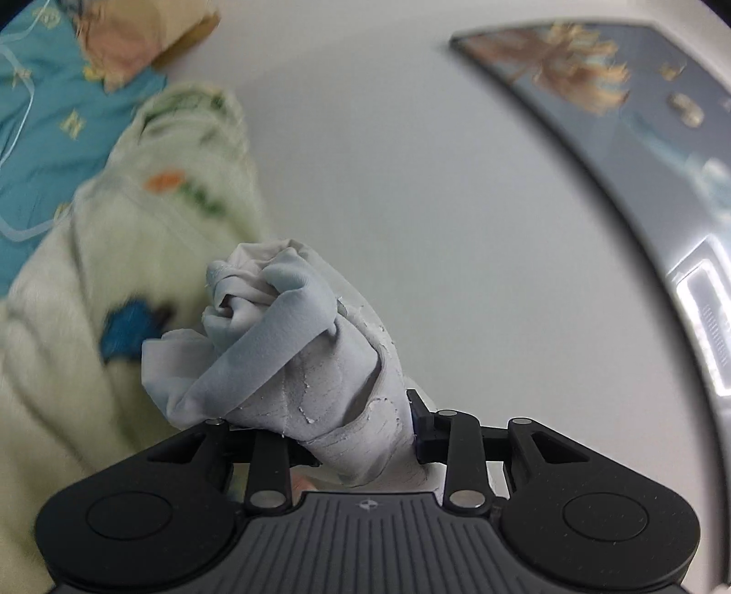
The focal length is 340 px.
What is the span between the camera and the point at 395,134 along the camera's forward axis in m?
0.694

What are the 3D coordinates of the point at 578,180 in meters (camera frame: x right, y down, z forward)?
(0.415, -0.277, 0.543)

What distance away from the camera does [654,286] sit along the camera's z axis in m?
0.452

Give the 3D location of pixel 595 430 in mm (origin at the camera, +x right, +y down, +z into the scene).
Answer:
(353, 170, 426)

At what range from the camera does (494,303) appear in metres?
0.529

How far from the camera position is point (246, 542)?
1.91 inches

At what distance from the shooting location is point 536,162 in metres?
0.578

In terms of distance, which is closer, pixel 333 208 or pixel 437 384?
pixel 437 384

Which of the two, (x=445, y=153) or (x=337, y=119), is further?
(x=337, y=119)

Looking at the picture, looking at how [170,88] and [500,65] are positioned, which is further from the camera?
[500,65]

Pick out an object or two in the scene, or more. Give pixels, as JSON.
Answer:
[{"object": "bunched pale grey garment", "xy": [256, 329]}, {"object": "blue bed sheet", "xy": [50, 119]}]

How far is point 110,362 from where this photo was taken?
16.2 centimetres

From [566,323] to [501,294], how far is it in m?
0.121

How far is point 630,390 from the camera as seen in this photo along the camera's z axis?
0.425 m

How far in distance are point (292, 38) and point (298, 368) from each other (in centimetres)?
128.2

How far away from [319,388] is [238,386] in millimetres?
24

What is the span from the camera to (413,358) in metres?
0.539

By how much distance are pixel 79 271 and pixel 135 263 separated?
45 mm
